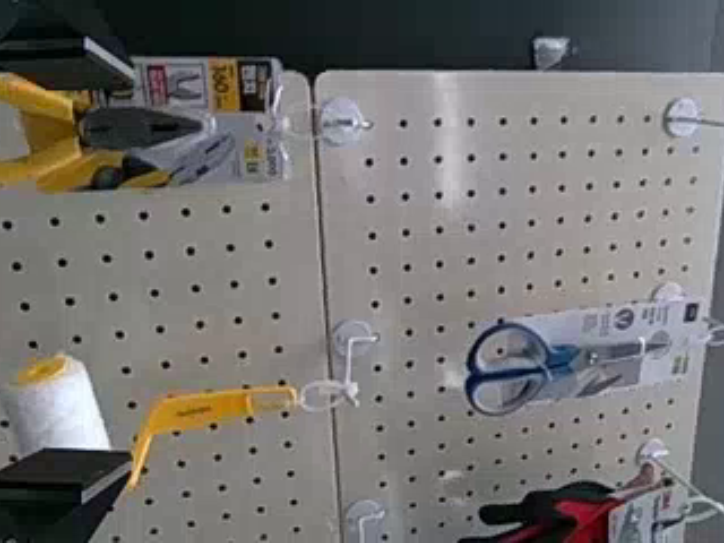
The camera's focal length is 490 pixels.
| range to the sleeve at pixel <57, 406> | 0.267 meters. |
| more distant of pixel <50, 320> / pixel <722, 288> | Pixel <722, 288>. |
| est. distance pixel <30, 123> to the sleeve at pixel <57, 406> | 0.151 meters. |
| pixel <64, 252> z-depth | 0.348 meters. |
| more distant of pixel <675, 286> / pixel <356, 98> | Pixel <675, 286>. |
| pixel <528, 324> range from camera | 0.350 meters. |
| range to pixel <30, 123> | 0.254 meters. |
